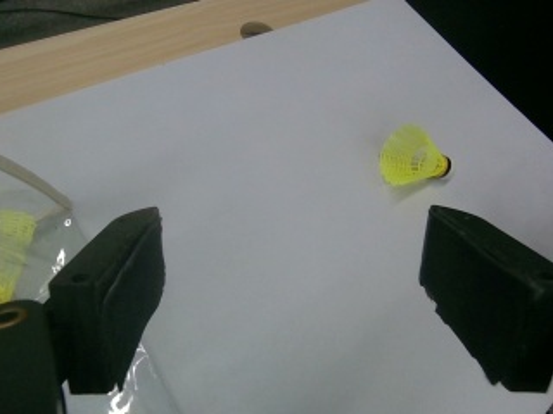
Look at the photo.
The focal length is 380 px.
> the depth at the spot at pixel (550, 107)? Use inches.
The camera is 24.8 inches from the spot at pixel (550, 107).
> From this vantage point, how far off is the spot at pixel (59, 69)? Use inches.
Maybe 15.6 inches.
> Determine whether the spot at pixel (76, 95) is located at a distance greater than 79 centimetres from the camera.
No.
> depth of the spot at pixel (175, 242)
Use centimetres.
Roughly 32.9 centimetres.
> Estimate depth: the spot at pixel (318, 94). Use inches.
17.8 inches or so.
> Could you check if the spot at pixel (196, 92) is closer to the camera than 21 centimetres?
No.
